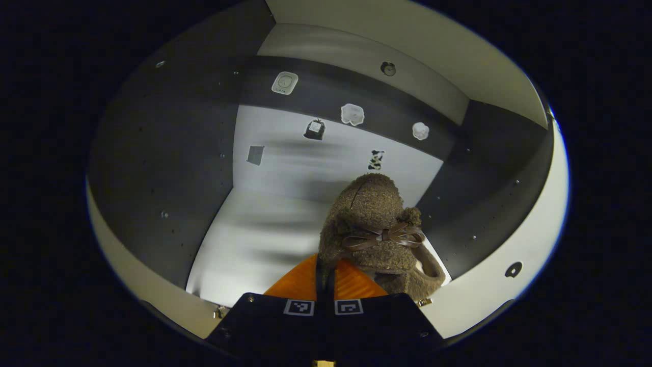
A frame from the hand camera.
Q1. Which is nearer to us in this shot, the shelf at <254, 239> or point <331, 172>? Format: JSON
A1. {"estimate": "shelf at <254, 239>"}

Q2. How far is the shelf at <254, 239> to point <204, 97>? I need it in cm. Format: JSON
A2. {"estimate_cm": 24.3}

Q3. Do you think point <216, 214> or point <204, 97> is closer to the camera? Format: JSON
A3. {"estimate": "point <204, 97>"}

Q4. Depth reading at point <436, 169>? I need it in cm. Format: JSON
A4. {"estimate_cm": 37.0}

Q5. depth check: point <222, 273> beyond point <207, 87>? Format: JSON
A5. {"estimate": true}

